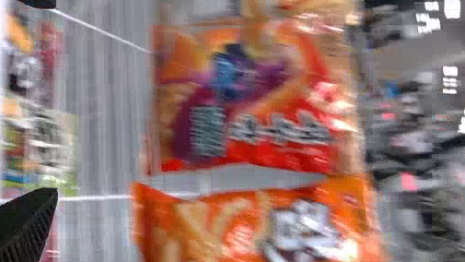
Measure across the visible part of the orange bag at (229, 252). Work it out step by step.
True span ≈ 20.3 cm
Endpoints: (142, 255), (379, 248)
Span in the image = √((379 − 142)² + (255 − 248)²) = 237 px
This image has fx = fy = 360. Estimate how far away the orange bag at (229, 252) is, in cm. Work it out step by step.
Distance = focal length × true span / span in the image = 360 × 20.3 / 237 = 30.8 cm
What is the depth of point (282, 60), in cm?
35.9
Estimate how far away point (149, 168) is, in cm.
39.3
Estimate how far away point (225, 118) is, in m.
0.359
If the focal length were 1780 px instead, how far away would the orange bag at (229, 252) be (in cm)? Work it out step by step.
Distance = focal length × true span / span in the image = 1780 × 20.3 / 237 = 152.5 cm
